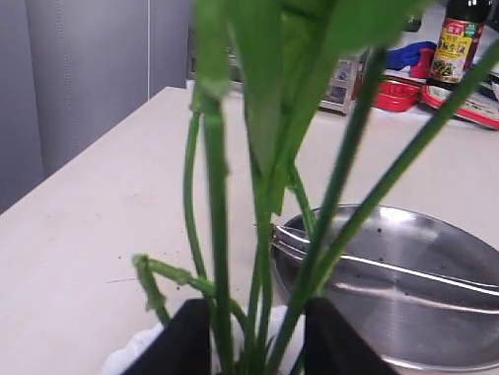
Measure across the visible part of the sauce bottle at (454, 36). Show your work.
Physical span ≈ 5.8 cm
Endpoints: (441, 33), (477, 43)
Span in the image = sqrt((477 - 441)^2 + (43 - 33)^2) = 37 px
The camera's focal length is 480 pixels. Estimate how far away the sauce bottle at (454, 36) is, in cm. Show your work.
Distance from the camera = focal length * physical span / span in the image = 480 * 5.8 / 37 = 75.2 cm
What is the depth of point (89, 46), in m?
1.184
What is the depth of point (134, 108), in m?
1.520
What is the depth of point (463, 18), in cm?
78.0
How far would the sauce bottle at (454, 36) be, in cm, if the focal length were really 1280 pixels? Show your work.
Distance from the camera = focal length * physical span / span in the image = 1280 * 5.8 / 37 = 200.6 cm
